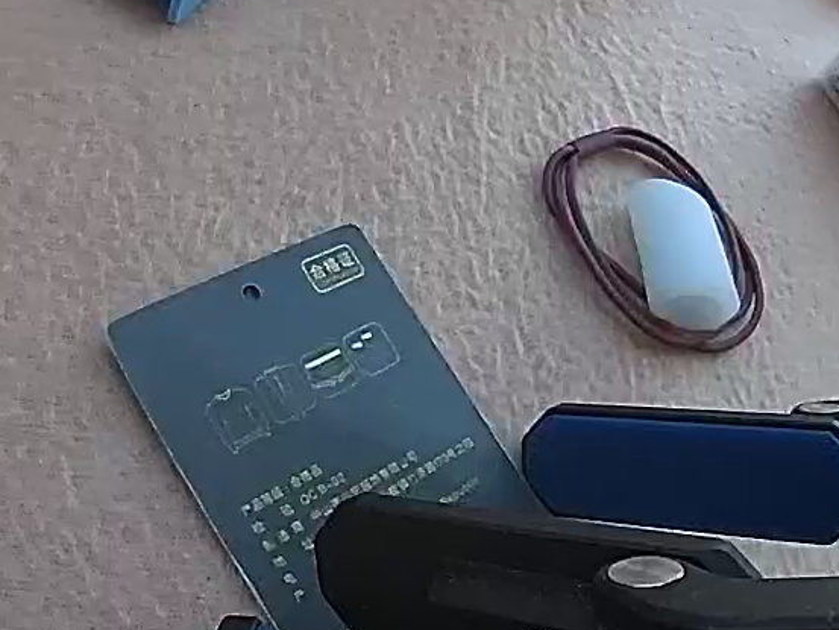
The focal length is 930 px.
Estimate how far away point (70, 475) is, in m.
0.122
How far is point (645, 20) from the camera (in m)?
0.220
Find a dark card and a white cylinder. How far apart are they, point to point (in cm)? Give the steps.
Dark card: pixel (289, 380), depth ≈ 14.1 cm
White cylinder: pixel (685, 270), depth ≈ 17.4 cm
Difference in the image plane ≈ 7.3 cm
Depth difference = 17.4 − 14.1 = 3.3 cm
Distance = √(difference in the image plane² + depth difference²) = √(7.3² + 3.3²) = 8.0 cm
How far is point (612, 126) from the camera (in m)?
0.198
